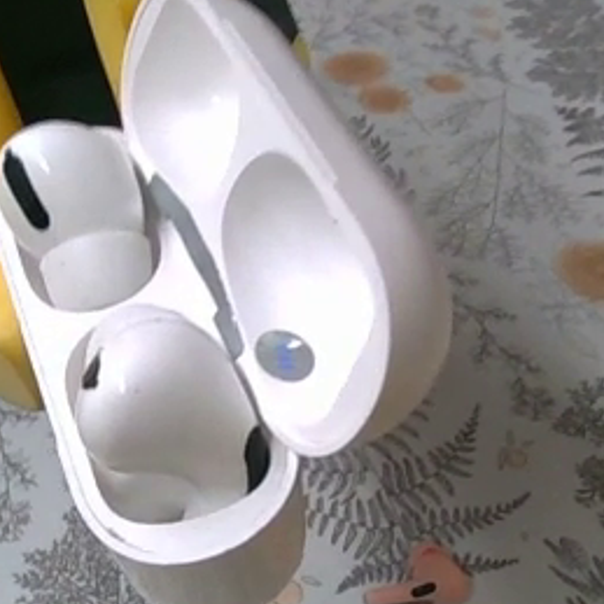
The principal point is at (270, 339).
Assuming the axes x right, y down, z forward, what is the location of the lid in cm relative to the camera? (0.1, -1.3, 8.5)
From the gripper camera's point of view, where exactly is the earbud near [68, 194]? Please answer with x, y, z in cm using the axes x right, y down, z forward. (-2.1, -1.5, 9.5)
